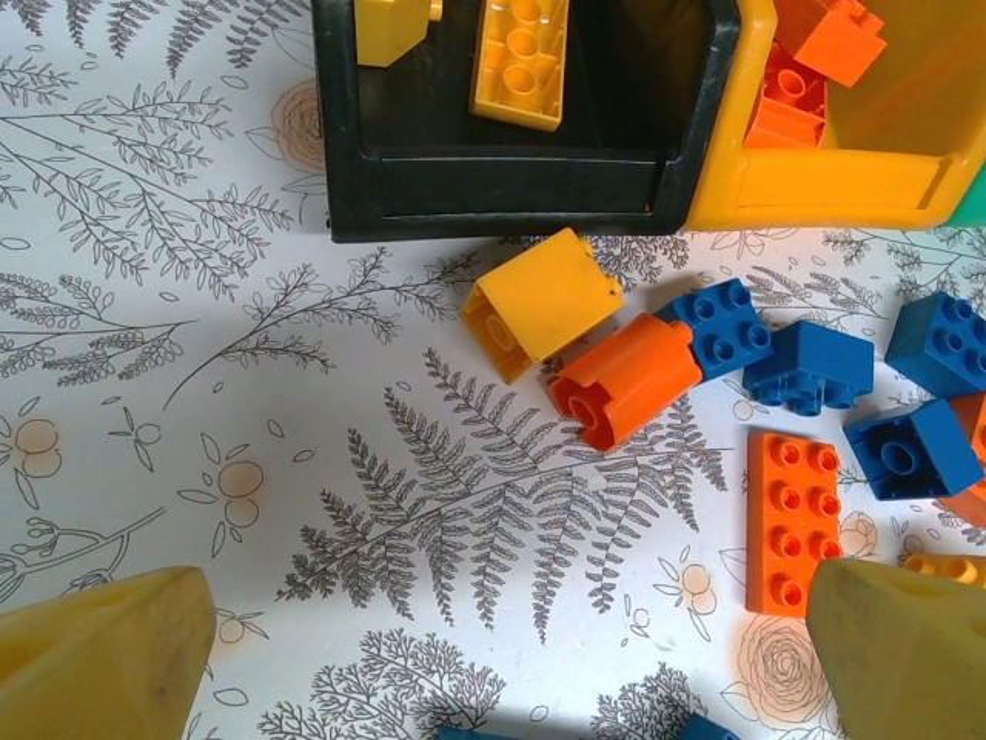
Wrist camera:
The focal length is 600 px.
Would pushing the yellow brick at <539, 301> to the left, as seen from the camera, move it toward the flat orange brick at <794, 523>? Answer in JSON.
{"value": "no"}

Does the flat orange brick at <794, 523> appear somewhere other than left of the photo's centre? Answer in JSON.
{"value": "yes"}

